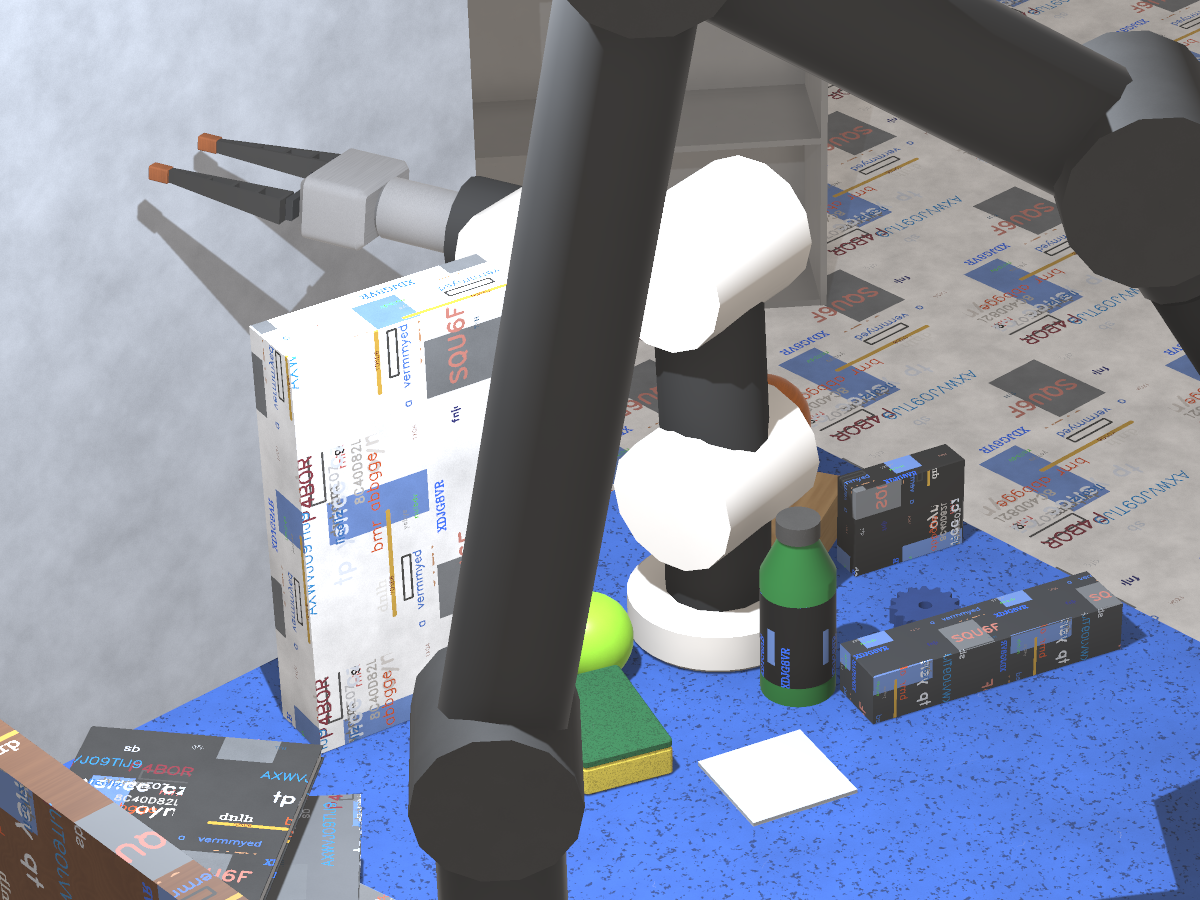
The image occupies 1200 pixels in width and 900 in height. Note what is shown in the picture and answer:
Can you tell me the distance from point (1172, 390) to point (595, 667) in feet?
6.442

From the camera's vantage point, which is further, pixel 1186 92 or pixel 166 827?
pixel 166 827

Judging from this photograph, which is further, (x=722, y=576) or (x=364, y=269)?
(x=364, y=269)

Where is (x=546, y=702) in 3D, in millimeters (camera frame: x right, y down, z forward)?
(-30, 142, 2042)

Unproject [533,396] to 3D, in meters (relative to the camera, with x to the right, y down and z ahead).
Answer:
(-0.036, -0.029, 1.938)

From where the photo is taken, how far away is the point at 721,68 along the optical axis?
4.499m

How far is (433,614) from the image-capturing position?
243.7 centimetres

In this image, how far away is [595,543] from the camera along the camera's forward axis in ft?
6.576

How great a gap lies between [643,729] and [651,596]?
0.150 m

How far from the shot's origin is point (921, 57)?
1845 millimetres

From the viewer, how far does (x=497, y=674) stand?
2026 millimetres

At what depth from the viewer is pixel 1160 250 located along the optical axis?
189.2cm

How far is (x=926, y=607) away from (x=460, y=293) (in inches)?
17.17

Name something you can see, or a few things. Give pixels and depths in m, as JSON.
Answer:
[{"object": "bottle", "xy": [798, 613], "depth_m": 2.428}, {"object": "box", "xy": [980, 647], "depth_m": 2.457}]

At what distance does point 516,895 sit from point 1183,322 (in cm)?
51.2

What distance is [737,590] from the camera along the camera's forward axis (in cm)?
250.1

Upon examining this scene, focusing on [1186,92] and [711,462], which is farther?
[711,462]

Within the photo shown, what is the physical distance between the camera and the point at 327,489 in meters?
2.340
